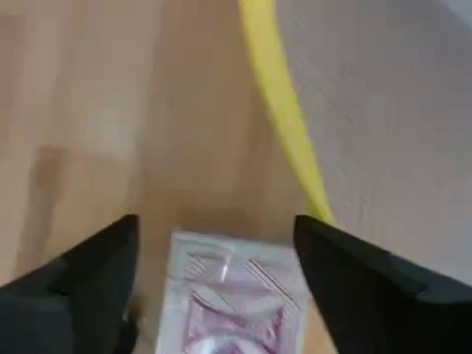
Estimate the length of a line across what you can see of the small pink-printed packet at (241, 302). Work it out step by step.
Actual size ≈ 6.7 cm
Edge pixels: (165, 291), (303, 311)
Size in pixels = √((303 - 165)² + (311 - 291)²) = 139 px
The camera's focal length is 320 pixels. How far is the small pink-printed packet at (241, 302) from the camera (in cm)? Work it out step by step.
Distance = focal length · actual size / size in pixels = 320 · 6.7 / 139 = 15.4 cm
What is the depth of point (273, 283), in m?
0.15
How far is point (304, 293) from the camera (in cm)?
15.2
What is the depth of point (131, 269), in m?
0.10
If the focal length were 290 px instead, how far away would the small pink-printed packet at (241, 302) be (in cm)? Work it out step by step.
Distance = focal length · actual size / size in pixels = 290 · 6.7 / 139 = 14.0 cm
